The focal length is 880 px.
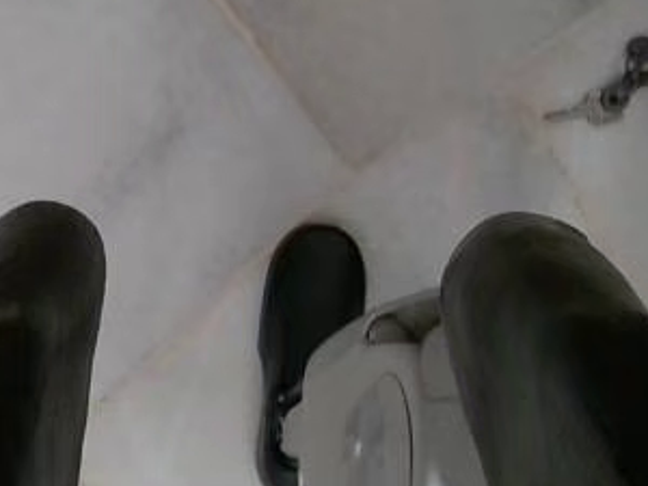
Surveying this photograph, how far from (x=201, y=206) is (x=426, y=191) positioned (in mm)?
162

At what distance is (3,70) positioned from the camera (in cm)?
60.7

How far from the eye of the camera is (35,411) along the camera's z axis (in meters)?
0.07

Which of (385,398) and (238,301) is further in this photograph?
(238,301)

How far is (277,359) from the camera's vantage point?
2.013ft

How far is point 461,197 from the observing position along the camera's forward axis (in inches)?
25.57

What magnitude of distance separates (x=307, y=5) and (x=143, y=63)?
0.12m

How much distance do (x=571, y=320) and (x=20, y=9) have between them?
601mm

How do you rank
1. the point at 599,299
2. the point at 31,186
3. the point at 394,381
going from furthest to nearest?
1. the point at 31,186
2. the point at 394,381
3. the point at 599,299

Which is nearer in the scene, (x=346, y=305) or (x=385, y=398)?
(x=385, y=398)

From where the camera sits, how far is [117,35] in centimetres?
61.4

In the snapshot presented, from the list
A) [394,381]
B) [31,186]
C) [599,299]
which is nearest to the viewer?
[599,299]

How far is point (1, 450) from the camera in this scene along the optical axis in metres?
0.06

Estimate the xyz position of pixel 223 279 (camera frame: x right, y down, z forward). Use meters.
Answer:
(-0.074, 0.026, 0.636)

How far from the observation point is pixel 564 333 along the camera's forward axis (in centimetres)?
8.1

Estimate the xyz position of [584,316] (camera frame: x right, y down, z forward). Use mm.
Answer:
(23, 6, 82)

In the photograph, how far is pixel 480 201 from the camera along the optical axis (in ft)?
2.14

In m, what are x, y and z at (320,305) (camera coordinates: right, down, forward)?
(-0.004, 0.043, 0.611)

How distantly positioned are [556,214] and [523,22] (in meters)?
0.14

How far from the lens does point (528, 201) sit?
656 millimetres

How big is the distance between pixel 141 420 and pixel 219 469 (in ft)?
0.22

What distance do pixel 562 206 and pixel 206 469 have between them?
1.057 ft

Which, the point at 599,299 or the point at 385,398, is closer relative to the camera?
the point at 599,299
